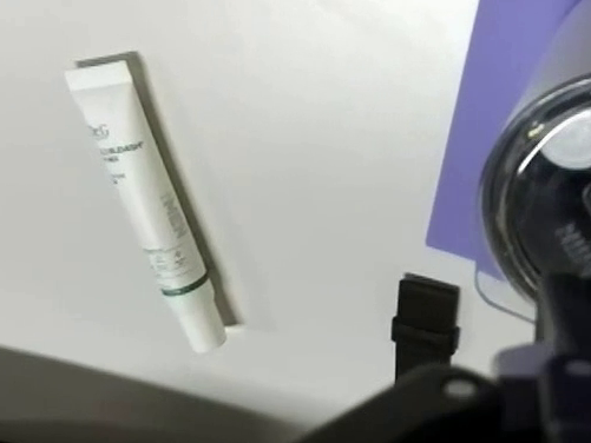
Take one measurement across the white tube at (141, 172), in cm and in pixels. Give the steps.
Actual size ≈ 14.2 cm
Endpoints: (93, 66), (219, 344)
Apparent size = √((219 − 93)² + (344 − 66)²) = 305 px
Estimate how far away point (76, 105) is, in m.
0.389
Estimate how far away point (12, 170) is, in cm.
42.4
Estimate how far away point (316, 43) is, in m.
0.335
